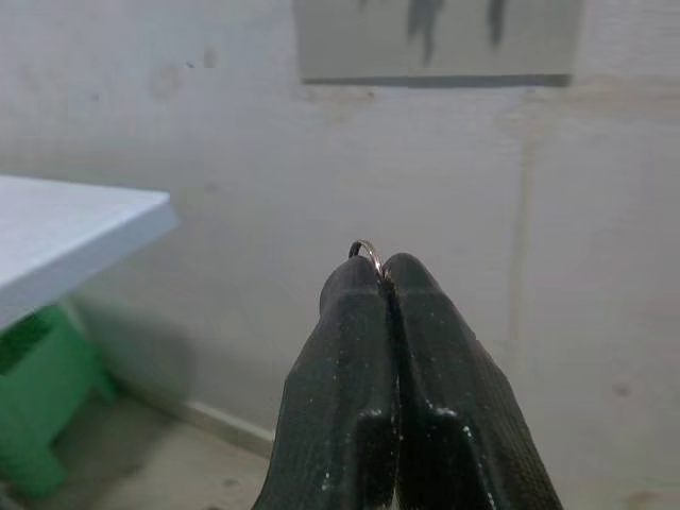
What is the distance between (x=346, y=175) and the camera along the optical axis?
556 mm

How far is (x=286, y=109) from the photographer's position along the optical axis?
55.0 centimetres

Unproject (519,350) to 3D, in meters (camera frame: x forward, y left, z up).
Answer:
(0.557, -0.237, -0.133)

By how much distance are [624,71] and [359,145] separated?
0.897 ft

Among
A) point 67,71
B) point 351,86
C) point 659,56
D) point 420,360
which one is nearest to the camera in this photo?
point 420,360

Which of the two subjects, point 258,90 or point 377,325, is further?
point 258,90

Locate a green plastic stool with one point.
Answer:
[37,397]

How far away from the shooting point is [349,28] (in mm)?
461

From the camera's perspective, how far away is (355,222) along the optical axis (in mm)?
584

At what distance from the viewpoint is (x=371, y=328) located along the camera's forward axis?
0.068 m

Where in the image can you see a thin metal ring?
(369,250)

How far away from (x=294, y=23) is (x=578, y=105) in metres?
0.315

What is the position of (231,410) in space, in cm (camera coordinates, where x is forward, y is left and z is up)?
(98.1, 24.6, -37.3)

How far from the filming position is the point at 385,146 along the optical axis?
51.1 cm

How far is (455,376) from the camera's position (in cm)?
6.1

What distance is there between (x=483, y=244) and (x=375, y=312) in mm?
472

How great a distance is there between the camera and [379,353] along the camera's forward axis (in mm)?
64

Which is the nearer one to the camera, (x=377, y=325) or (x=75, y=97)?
(x=377, y=325)

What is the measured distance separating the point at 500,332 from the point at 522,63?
326 mm
